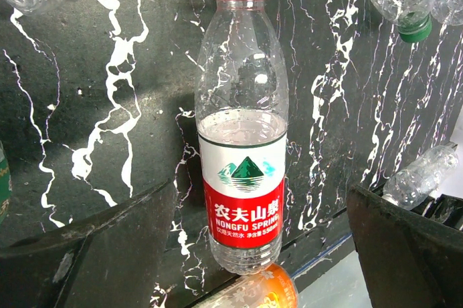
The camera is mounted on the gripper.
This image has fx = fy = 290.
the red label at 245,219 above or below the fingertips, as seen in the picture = below
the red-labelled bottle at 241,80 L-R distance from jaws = left by 11 millimetres
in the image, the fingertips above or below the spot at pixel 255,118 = below
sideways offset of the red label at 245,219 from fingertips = left by 10 millimetres
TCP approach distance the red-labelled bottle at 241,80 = 56 millimetres
